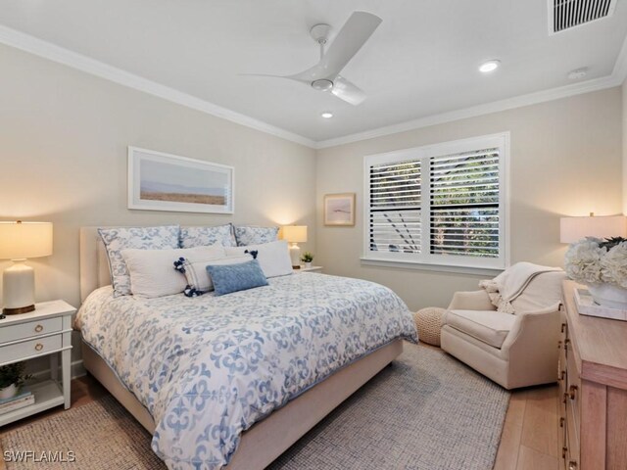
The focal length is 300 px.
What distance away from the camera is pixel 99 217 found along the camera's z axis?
8.74 feet

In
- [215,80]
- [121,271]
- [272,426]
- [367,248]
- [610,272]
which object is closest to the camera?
[610,272]

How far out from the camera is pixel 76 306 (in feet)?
8.33

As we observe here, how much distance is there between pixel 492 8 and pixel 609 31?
966mm

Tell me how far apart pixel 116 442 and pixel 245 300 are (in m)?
1.08

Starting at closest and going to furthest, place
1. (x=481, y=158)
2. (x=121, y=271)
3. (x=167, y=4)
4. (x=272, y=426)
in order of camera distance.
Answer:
(x=272, y=426), (x=167, y=4), (x=121, y=271), (x=481, y=158)

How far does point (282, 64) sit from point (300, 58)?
0.57 feet

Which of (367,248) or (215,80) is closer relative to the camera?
(215,80)

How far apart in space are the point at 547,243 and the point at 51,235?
4309 millimetres

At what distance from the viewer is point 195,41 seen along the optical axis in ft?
7.45

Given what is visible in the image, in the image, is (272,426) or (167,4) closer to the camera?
(272,426)

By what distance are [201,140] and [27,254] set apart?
1.95 meters

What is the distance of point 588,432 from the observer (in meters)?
0.87

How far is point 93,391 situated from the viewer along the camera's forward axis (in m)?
2.33

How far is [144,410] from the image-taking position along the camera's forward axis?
1.67m

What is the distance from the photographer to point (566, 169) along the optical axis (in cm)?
297

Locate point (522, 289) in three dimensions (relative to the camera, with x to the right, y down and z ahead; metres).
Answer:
(1.86, 0.48, 2.69)

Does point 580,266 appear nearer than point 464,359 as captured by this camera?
Yes

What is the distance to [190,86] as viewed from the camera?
2992 mm

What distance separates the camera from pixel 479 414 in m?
2.04

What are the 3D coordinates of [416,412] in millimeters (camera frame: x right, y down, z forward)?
(710, 1222, 2078)

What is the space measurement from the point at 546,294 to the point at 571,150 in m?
1.51

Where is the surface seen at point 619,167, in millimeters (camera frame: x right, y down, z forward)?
(2771, -608, 2738)
